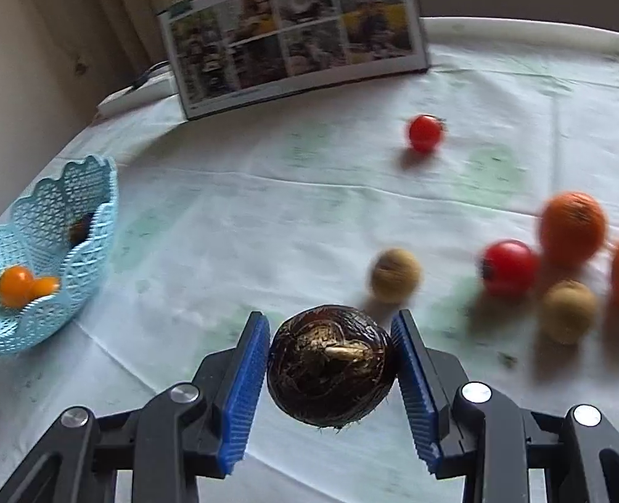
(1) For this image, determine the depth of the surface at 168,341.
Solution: The surface at 168,341 sits about 8.4 in away.
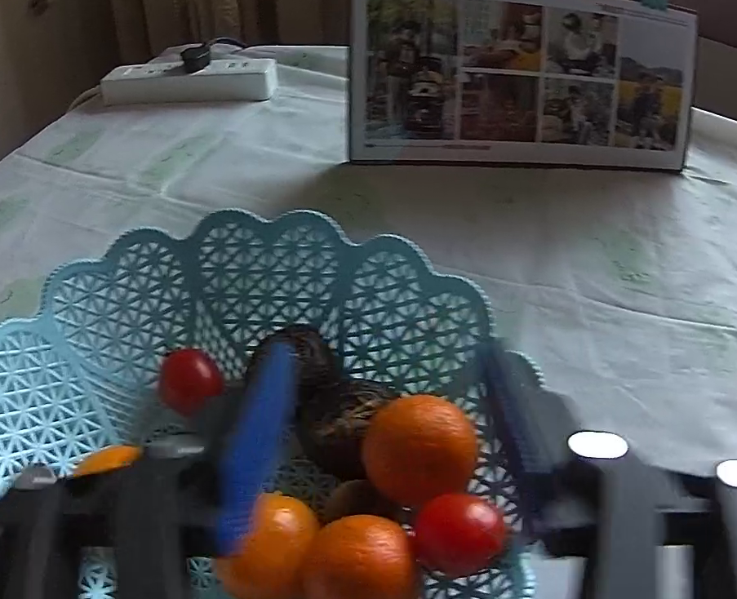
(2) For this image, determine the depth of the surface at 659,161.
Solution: The surface at 659,161 sits about 14.4 in away.
